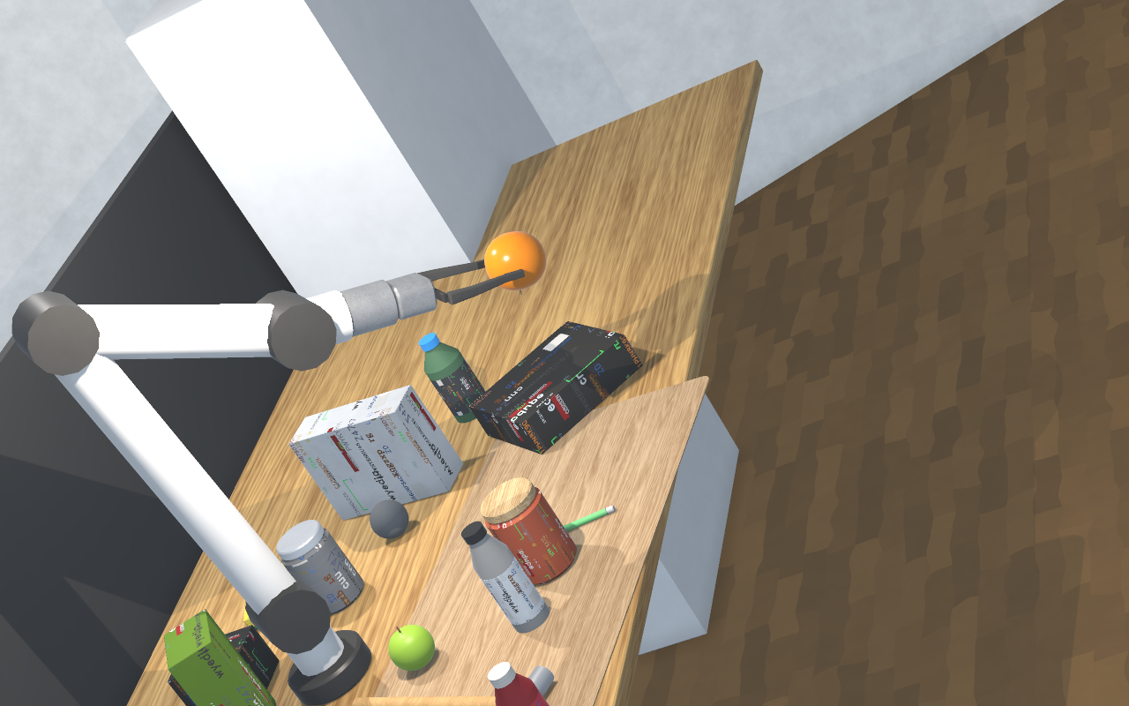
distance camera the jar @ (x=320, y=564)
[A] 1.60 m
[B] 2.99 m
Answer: B
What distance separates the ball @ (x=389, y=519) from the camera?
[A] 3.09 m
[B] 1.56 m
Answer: A
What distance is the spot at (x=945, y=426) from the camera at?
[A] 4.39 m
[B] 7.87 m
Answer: A
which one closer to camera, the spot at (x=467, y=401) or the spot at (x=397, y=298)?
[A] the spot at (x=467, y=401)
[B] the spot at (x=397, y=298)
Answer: B
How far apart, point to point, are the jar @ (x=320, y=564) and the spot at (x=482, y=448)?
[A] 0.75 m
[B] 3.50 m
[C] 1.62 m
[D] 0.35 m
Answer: D
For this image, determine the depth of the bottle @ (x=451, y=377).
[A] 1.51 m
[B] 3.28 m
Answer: B
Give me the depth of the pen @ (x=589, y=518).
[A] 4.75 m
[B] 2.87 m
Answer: B
